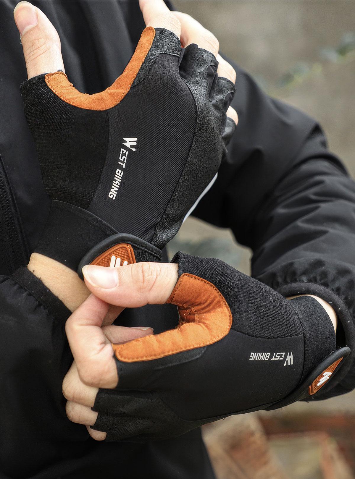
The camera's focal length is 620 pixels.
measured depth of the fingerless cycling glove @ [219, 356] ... 0.34 m
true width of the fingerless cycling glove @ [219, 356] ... 0.10 m
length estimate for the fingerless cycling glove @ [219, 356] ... 0.14 m
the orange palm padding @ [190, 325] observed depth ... 0.34 m
